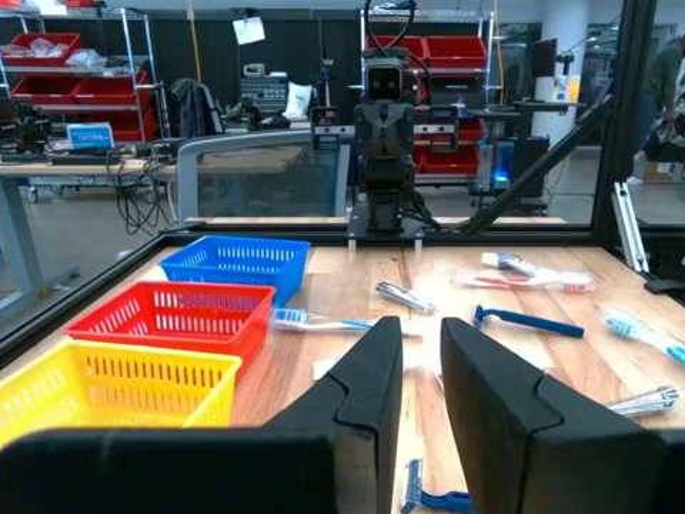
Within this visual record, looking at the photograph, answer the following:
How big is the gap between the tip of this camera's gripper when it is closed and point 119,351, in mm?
331

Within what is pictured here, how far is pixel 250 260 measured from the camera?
638mm

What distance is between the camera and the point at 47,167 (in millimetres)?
2115

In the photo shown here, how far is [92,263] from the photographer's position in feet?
10.312

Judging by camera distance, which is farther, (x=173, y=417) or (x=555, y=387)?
(x=173, y=417)

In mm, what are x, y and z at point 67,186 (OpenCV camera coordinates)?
(-2637, -681, 4667)

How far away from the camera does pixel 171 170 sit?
210.5 centimetres

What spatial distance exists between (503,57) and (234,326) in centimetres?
454.2

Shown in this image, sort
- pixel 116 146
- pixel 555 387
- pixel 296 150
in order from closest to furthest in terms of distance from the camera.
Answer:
pixel 555 387 → pixel 296 150 → pixel 116 146

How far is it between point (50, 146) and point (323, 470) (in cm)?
282.5

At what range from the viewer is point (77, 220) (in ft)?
13.249

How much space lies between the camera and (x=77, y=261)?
10.421 ft

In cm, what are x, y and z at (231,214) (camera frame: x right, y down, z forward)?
(-26.0, -10.0, 112.5)

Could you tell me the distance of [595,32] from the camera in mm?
3958

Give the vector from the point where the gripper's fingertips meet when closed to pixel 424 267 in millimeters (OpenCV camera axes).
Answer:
(102, -4, 561)

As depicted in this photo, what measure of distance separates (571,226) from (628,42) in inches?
11.73

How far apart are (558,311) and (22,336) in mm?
577

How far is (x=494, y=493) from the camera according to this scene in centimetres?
7.0

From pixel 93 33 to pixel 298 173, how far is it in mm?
4613

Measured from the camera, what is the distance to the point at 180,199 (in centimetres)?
105.4

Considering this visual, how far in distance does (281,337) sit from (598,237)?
0.553 m

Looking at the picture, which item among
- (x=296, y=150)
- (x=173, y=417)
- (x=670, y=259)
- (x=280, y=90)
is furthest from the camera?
(x=280, y=90)

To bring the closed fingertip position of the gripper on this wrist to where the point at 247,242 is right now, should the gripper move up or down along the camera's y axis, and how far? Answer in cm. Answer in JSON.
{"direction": "up", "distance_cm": 4.0}

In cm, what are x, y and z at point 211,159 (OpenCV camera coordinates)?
(-28.5, -21.6, 104.7)

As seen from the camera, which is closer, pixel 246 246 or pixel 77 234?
pixel 246 246

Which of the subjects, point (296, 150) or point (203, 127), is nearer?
point (296, 150)

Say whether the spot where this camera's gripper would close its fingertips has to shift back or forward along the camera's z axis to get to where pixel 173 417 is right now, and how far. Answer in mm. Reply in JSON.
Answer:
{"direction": "forward", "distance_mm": 263}
